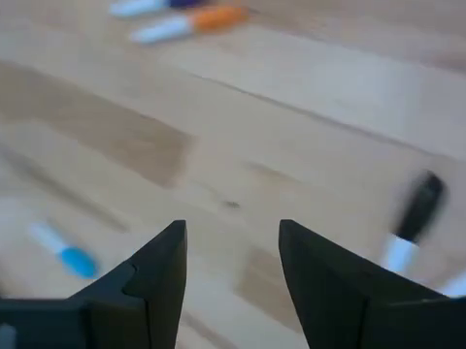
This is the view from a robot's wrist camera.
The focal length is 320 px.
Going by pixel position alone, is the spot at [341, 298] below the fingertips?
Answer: yes
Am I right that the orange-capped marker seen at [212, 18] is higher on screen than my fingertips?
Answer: yes
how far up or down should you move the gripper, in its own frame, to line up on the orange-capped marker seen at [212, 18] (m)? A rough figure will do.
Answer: up by 0.08m
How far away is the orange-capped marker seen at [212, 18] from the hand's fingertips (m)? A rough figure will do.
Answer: ~0.18m
